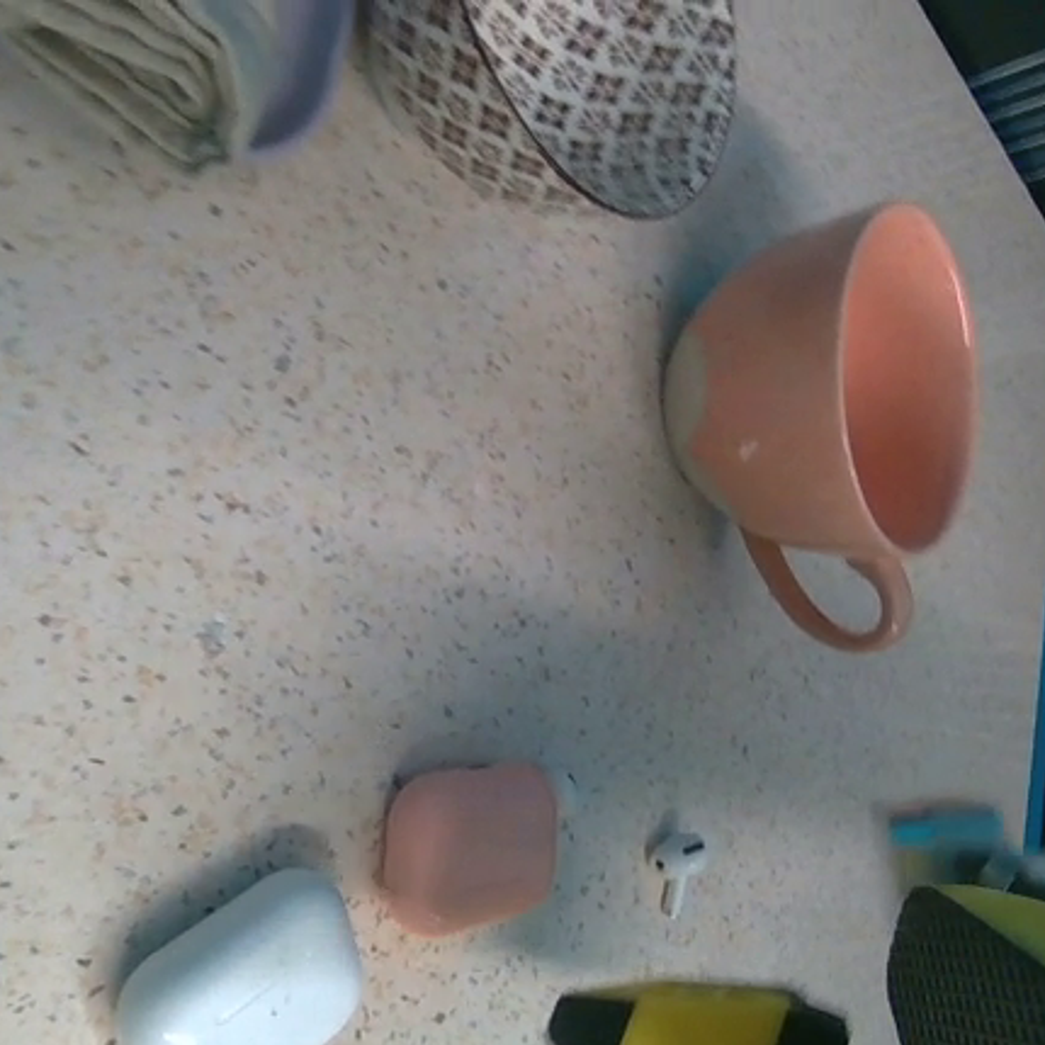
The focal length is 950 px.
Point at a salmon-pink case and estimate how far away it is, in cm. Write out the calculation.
Pixel: (470, 844)
Endpoints: (469, 766), (469, 929)
Size in pixels = 929 - 766 = 163 px
Real size ≈ 4.4 cm
Distance = focal length * real size / size in pixels = 950 * 4.4 / 163 = 25.6 cm
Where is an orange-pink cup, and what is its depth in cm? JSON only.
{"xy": [834, 390], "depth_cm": 27.7}
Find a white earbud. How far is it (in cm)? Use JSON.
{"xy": [676, 863], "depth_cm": 34.2}
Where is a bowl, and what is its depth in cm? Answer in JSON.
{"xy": [591, 86], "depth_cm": 28.0}
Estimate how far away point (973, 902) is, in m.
0.081
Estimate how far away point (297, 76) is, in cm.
22.7
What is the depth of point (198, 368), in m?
0.223
